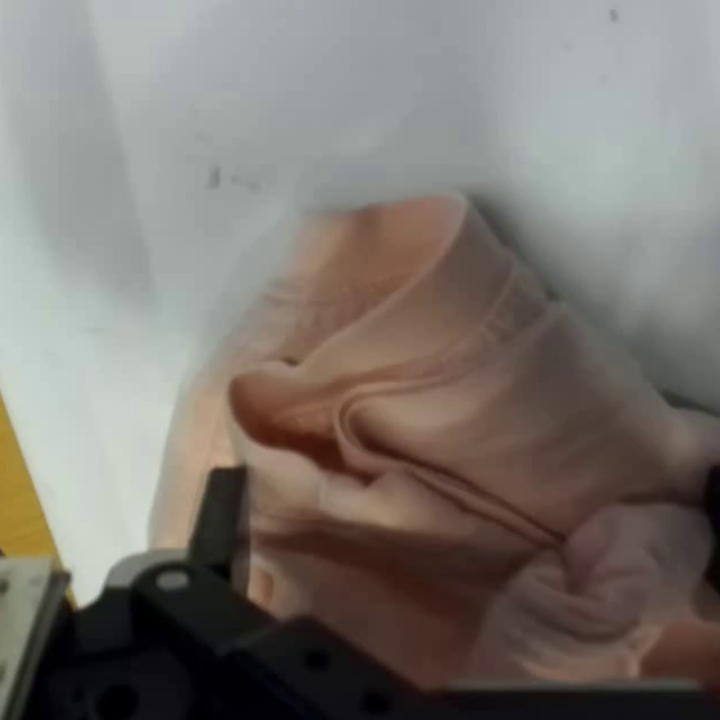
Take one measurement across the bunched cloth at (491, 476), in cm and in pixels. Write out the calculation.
Physical size ≈ 10.3 cm
Edge pixels: (235, 330), (713, 603)
Size in pixels = √((713 - 235)² + (603 - 330)²) = 550 px
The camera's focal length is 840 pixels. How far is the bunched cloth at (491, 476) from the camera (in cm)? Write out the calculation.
Distance from the camera = focal length × physical size / size in pixels = 840 × 10.3 / 550 = 15.7 cm
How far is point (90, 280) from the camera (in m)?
0.172
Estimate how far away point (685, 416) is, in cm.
15.5
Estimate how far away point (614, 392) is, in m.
0.150
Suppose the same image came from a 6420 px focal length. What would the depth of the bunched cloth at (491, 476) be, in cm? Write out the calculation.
Distance from the camera = focal length × physical size / size in pixels = 6420 × 10.3 / 550 = 120.2 cm
